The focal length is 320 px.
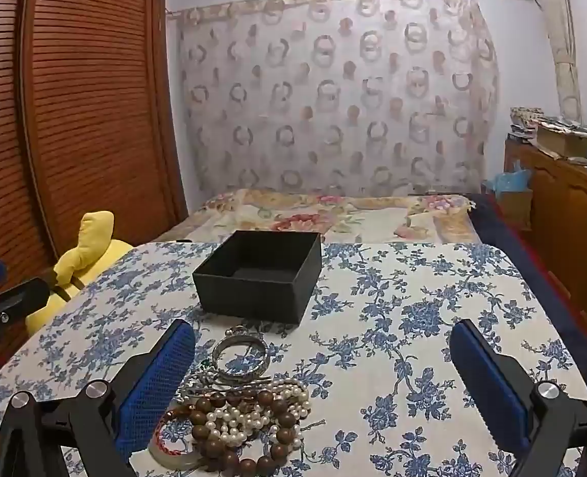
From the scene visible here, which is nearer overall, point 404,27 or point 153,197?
point 153,197

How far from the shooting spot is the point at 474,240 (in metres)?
1.031

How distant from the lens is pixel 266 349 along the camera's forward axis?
0.977 ft

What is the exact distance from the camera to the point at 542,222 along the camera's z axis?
1.390 m

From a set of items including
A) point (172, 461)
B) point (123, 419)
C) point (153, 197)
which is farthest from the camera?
point (153, 197)

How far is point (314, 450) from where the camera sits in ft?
0.659

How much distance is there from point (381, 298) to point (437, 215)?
1.023m

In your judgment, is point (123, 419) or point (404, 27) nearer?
point (123, 419)

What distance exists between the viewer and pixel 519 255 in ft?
2.869

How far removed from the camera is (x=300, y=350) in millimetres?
307

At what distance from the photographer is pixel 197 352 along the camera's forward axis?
0.315m

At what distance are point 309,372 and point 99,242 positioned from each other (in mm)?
678

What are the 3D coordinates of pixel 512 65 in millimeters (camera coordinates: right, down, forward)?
(1519, -1245, 1574)

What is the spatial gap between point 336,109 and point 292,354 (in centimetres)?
202.0

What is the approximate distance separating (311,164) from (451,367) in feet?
6.821

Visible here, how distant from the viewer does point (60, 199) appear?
816 millimetres

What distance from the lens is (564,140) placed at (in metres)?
1.113

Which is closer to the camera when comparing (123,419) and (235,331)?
(123,419)

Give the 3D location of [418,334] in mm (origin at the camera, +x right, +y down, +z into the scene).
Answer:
(130, 102, 302)

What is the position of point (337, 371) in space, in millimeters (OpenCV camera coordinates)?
(39, 125, 274)

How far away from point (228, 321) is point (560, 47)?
2.349m

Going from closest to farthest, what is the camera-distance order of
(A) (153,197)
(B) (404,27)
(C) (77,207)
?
(C) (77,207)
(A) (153,197)
(B) (404,27)

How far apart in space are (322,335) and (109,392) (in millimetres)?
276
